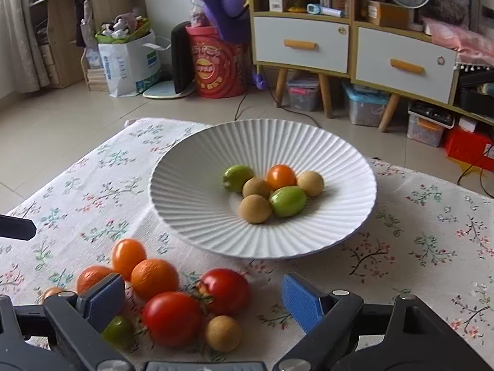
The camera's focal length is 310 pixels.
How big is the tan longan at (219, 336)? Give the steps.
Actual size ≈ 2.5 cm
Edge pixels: (209, 347), (236, 320)
Size in pixels = √((236 - 209)² + (347 - 320)²) = 38 px
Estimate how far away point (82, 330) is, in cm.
6.9
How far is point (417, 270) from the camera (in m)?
0.215
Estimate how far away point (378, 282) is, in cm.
21.4
